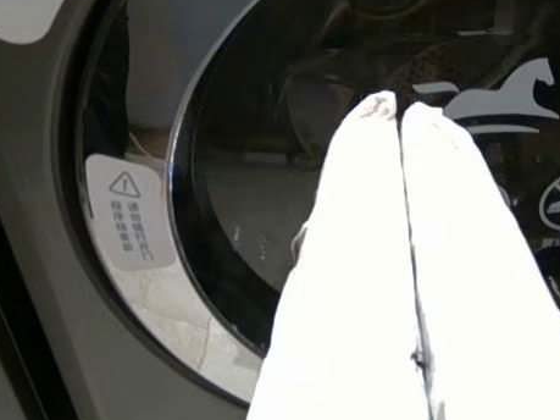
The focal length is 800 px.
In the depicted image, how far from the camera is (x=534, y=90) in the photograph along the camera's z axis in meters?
0.497

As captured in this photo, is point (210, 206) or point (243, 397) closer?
point (210, 206)

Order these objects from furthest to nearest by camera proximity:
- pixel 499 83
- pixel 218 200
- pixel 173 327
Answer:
pixel 173 327
pixel 218 200
pixel 499 83

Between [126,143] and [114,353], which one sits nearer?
[126,143]

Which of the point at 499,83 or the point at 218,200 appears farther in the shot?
the point at 218,200

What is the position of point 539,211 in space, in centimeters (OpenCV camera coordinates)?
(18.6, 0.1, 55.8)

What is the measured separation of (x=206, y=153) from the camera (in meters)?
0.521

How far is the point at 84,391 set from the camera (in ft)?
2.287

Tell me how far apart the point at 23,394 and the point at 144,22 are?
445 mm

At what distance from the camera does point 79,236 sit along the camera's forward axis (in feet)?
1.855

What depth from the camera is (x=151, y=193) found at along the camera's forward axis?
20.82 inches

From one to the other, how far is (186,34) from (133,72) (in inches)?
1.63

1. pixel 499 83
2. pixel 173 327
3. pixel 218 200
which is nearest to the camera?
pixel 499 83

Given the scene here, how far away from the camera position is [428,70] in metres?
0.488

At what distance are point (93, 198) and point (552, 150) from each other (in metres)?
0.308

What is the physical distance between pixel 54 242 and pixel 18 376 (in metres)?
0.227

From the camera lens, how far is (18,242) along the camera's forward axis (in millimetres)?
595

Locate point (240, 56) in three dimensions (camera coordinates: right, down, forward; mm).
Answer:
(-22, -91, 474)

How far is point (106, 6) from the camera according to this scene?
0.448m

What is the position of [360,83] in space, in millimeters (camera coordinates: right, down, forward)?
(51, -79, 494)

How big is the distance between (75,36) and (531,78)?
27.7 cm

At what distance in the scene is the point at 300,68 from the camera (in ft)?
1.599

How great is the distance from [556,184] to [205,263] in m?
0.253
